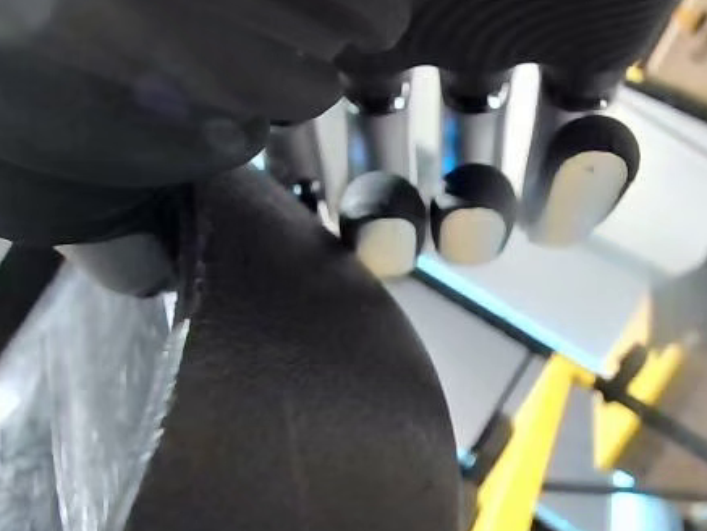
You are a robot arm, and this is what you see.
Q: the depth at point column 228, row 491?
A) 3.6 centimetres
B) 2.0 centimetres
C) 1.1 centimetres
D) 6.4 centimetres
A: D
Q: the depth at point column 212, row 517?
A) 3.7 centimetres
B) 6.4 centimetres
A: B
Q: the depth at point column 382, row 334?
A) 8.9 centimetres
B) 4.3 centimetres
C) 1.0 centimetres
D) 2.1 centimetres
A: A
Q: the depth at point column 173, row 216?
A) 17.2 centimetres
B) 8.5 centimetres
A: B
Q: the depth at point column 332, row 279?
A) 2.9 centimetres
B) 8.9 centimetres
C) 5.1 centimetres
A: B
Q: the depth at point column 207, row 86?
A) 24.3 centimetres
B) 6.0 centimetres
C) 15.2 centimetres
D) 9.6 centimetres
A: B
